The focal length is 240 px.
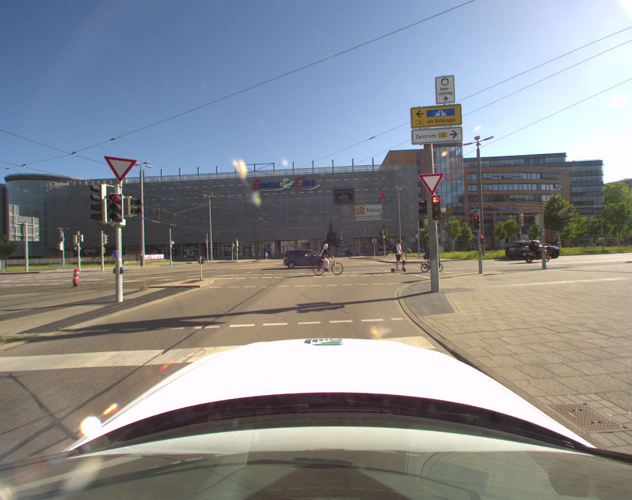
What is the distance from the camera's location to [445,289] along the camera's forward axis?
8195mm

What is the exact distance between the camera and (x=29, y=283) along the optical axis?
13047mm

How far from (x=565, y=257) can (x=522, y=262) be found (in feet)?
24.4

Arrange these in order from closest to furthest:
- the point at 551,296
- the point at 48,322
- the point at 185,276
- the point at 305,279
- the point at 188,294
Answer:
the point at 48,322
the point at 551,296
the point at 188,294
the point at 305,279
the point at 185,276

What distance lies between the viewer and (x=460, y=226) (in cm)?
4259

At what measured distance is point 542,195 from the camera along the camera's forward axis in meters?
68.4

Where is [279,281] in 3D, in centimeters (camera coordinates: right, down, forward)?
(-198, 157, 1148)

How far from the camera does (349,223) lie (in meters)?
62.5

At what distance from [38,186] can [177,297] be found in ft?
321

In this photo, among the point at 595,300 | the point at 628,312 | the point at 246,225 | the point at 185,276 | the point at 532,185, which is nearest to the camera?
the point at 628,312

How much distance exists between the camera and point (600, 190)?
72.7m

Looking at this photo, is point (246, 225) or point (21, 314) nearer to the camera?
point (21, 314)

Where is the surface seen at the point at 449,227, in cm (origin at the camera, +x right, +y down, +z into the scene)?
(2352, -377, 4322)

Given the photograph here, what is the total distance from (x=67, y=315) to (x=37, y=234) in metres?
27.4

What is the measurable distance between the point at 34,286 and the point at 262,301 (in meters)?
13.4

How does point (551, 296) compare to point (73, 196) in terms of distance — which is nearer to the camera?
point (551, 296)

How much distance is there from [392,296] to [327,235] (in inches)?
1826

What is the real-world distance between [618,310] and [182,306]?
32.4ft

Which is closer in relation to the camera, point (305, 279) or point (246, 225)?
point (305, 279)

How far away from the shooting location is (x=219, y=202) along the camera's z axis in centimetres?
6581

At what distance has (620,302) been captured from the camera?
209 inches

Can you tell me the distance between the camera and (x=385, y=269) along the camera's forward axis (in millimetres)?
16632

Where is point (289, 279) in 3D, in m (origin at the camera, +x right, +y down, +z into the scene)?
(-1.60, 1.57, 12.27)
